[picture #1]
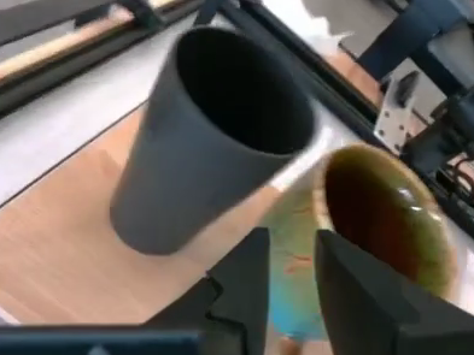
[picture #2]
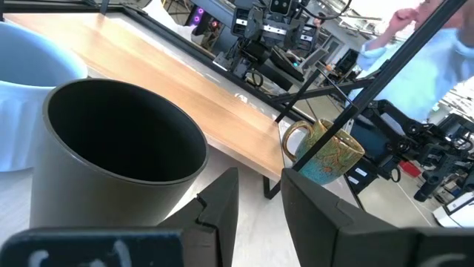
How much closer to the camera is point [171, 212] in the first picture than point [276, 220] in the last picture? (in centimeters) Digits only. 9.8
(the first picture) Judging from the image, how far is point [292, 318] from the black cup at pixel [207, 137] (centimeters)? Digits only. 11.3
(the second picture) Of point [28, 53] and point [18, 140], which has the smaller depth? point [18, 140]
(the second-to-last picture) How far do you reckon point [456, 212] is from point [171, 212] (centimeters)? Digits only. 48.6
